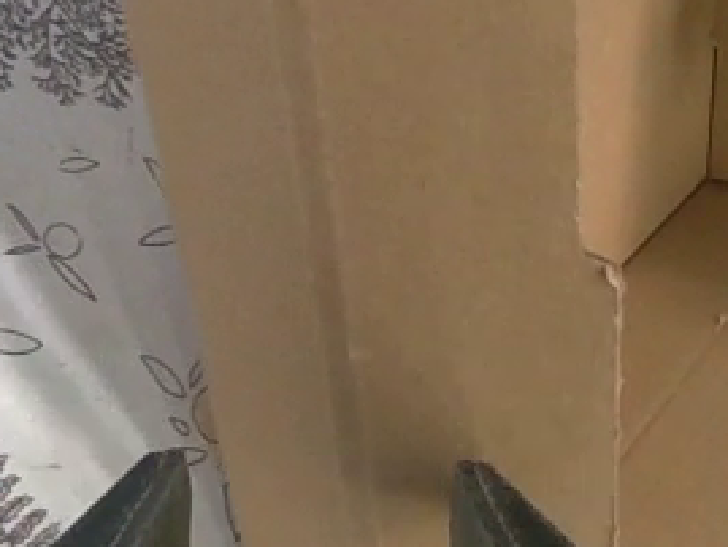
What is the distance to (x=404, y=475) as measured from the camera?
152 mm

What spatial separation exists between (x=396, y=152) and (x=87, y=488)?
0.303ft

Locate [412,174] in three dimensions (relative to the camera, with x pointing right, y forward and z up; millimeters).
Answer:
(5, 131, 11)

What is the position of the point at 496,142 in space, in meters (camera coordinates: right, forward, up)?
(0.014, 0.128, 0.014)

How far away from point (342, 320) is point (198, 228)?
2.3cm

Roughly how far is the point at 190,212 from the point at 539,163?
46mm

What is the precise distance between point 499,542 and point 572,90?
0.156 feet

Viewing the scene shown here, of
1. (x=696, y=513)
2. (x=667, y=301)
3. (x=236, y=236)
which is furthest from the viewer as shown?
(x=667, y=301)

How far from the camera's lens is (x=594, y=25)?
25.6cm

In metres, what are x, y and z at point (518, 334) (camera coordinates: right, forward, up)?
(0.018, 0.140, -0.007)

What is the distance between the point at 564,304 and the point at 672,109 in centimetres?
17.6

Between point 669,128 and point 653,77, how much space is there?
0.02 metres

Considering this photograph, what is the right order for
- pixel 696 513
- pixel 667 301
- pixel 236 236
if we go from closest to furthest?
pixel 236 236, pixel 696 513, pixel 667 301

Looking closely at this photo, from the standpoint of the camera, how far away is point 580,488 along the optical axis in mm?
152

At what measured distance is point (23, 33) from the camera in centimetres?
20.7

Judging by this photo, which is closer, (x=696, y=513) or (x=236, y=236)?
(x=236, y=236)

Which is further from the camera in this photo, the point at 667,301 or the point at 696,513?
the point at 667,301

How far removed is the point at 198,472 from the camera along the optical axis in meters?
0.20

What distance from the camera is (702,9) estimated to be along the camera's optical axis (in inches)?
11.64

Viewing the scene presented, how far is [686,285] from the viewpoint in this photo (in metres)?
0.29

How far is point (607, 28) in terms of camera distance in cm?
26.0

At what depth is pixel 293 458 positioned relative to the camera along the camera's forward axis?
161mm
